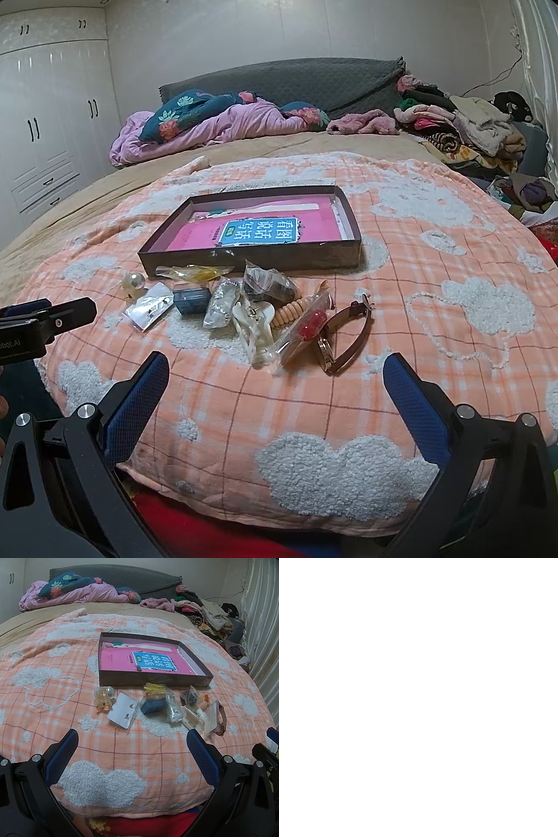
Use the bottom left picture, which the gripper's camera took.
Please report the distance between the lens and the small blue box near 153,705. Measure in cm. 23.7 centimetres from the camera.
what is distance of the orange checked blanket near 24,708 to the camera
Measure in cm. Depth: 18.8 centimetres.
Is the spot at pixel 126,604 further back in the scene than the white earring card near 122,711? yes
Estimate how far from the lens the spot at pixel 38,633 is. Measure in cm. Estimated at 40.5 centimetres.
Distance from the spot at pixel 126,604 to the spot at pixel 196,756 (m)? 1.531 metres or so.
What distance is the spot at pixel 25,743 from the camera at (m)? The camera is 0.154 metres from the spot at pixel 25,743.
